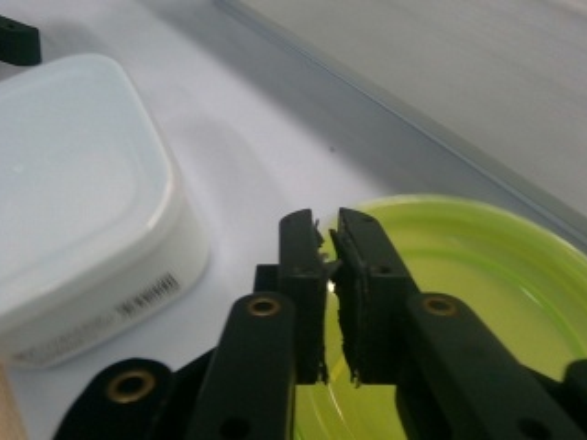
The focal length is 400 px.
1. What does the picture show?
A black gripper is over a yellow-green round dish on a pale surface, with a white lidded container to the left.
2. Where along the depth axis is the spot at column 88, row 314, counting from the camera, in m? Round it. Leave out the unit.
0.15
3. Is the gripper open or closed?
The gripper is closed, or very nearly so.
4. quick check: the spot at column 239, row 132 or the spot at column 17, row 222 closer to cam?
spot at column 17, row 222
5. distance from camera to the white square lidded container near column 21, row 193, in m? Round it. Leave out the unit.
0.15
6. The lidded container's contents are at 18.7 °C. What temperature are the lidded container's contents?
They are at 18.7 °C.
